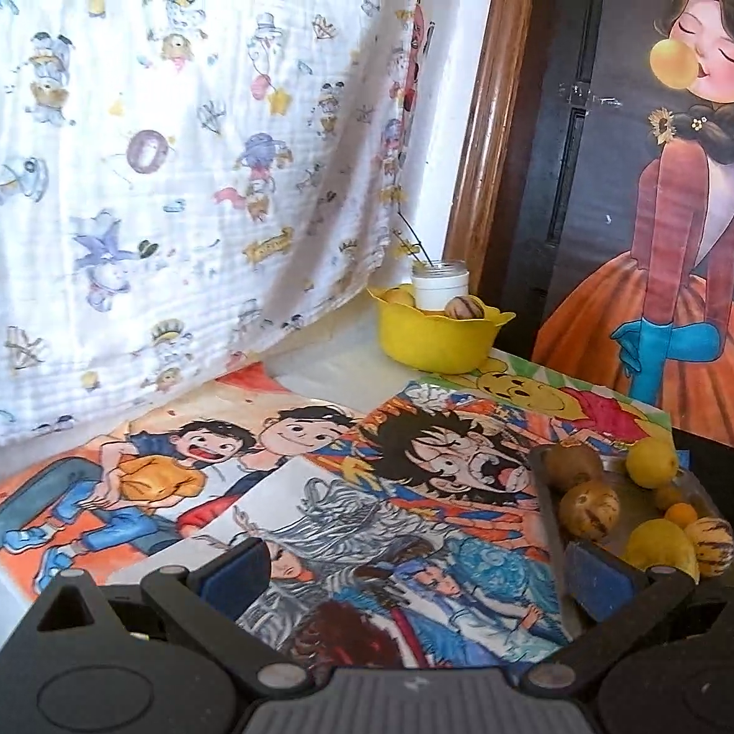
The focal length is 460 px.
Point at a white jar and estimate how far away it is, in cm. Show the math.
Position in the image: (440, 285)
Opposite edges: (412, 283), (467, 288)
Size in pixels = sqrt((467 - 412)^2 + (288 - 283)^2) = 55 px
Actual size ≈ 7.7 cm
Distance from the camera = focal length * actual size / size in pixels = 460 * 7.7 / 55 = 64.4 cm
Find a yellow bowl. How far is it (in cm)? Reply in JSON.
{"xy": [435, 339], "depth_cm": 61.1}
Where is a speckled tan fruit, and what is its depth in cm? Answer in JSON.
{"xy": [589, 509], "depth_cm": 33.9}
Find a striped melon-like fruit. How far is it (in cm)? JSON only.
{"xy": [710, 538], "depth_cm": 30.3}
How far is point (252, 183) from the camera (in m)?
0.35
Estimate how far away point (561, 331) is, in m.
0.95
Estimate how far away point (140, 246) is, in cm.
27.6
